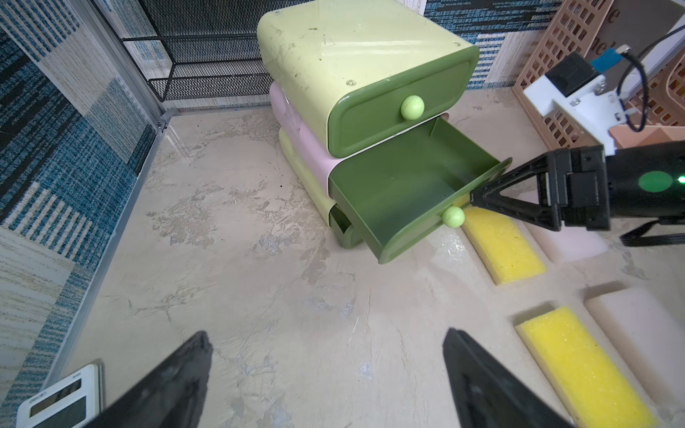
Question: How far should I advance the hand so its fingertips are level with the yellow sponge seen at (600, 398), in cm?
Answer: About 8.4 centimetres

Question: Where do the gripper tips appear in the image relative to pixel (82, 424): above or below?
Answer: Above

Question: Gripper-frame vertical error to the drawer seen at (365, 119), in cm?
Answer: 5.4 centimetres up

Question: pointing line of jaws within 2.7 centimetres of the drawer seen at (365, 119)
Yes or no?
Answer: No

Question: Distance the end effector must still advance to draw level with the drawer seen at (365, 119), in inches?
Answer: About 7.3 inches

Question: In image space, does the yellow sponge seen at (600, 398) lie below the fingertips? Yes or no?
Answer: Yes

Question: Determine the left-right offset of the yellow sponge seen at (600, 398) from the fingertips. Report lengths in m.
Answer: 0.296 metres right

